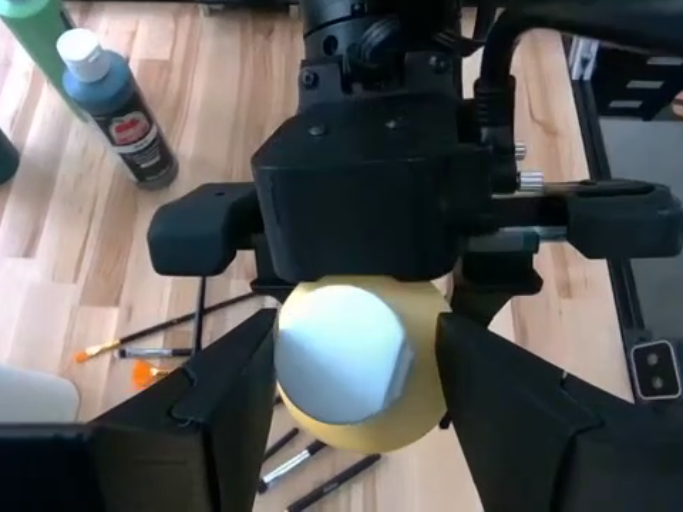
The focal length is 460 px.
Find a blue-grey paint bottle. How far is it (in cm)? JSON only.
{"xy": [98, 83], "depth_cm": 33.3}
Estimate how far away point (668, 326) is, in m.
1.244
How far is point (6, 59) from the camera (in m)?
0.521
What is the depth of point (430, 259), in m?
0.108
